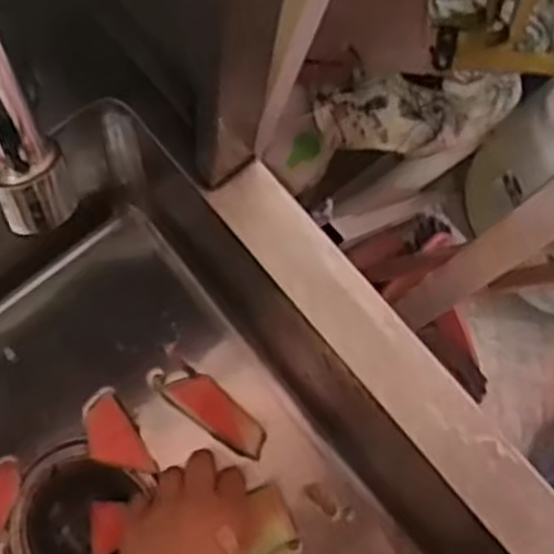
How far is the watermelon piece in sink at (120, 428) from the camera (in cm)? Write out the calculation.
Endpoints: (103, 387), (148, 474)
Real size ≈ 6.9 cm
Size in the image = √((148 − 103)² + (474 − 387)²) = 98 px
Focal length ≈ 840 px
Distance = focal length × real size / size in the image = 840 × 6.9 / 98 = 59.1 cm
